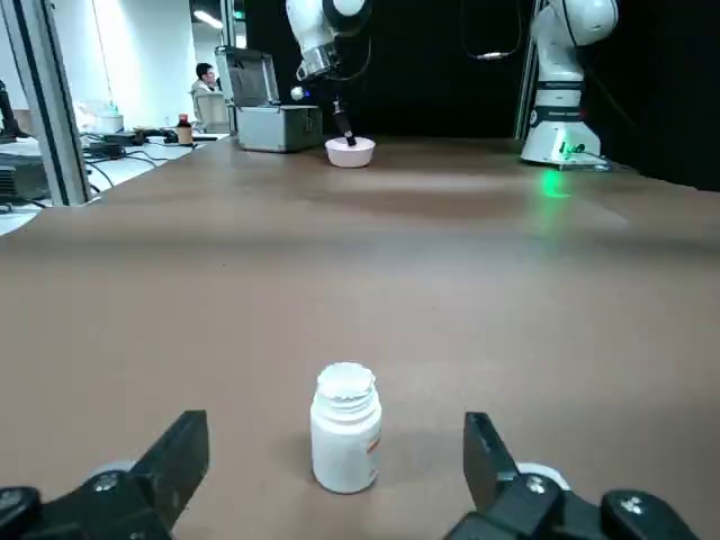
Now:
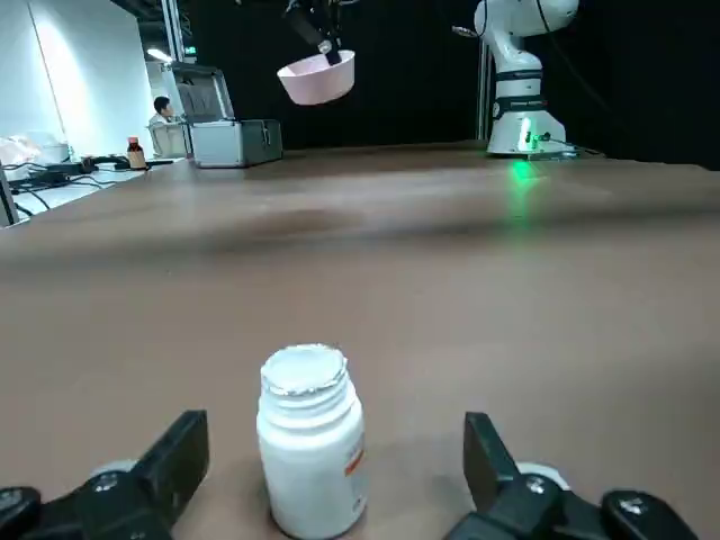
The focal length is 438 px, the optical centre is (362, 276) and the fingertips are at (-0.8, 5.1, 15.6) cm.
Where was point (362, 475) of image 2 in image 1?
[378, 453]
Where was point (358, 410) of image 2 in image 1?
[379, 412]
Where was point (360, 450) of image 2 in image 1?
[378, 438]
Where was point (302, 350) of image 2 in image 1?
[344, 366]
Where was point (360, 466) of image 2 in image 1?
[377, 448]
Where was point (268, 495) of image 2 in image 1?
[311, 459]
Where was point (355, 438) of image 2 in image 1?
[375, 431]
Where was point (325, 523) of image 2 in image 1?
[349, 483]
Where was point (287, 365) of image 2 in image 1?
[335, 377]
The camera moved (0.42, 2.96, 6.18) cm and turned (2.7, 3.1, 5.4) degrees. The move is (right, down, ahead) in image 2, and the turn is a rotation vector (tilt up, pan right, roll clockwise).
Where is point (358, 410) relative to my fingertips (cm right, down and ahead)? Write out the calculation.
In image 1: (379, 412)
Lens distortion: small
With the camera's turn undone = (379, 412) rotated by (-2.7, -3.1, -5.4) degrees = (369, 434)
Disparity in y = 434 - 410 = 24 px
Pixels from centre = 434 - 276 = 158 px
Depth = (focal length · move down - pixels from centre · move ahead) / disparity = (438 · 2.96 - 158 · 6.18) / 24 = (1296.48 - 976.44) / 24 = 320.04 / 24 = 13.3 cm
Right of the camera = (x - centre x) · depth / focal length = (358 - 362) · 13.3 / 438 = -0.1 cm
Down from the camera = (y - centre y) · depth / focal length = (410 - 276) · 13.3 / 438 = 4.1 cm
Offset = (right, down, depth) - fingertips = (-0.1, 4.1, 13.3) - (-0.8, 5.1, 15.6) = (0.7, -1.0, -2.3) cm
Is that point where the fingertips would close? maybe
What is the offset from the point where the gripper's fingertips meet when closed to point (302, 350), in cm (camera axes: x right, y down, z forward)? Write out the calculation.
In image 1: (344, 366)
Lens distortion: small
With the camera's turn undone = (344, 366) rotated by (-2.7, -3.1, -5.4) degrees = (330, 390)
Disparity in y = 390 - 350 = 40 px
Pixels from centre = 390 - 276 = 114 px
Depth = (focal length · move down - pixels from centre · move ahead) / disparity = (438 · 2.96 - 114 · 6.18) / 40 = (1296.48 - 704.52) / 40 = 591.96 / 40 = 14.8 cm
Right of the camera = (x - centre x) · depth / focal length = (302 - 362) · 14.8 / 438 = -2.0 cm
Down from the camera = (y - centre y) · depth / focal length = (350 - 276) · 14.8 / 438 = 2.5 cm
Offset = (right, down, depth) - fingertips = (-2.0, 2.5, 14.8) - (-0.8, 5.1, 15.6) = (-1.2, -2.6, -0.8) cm
Is that point where the fingertips would close? no
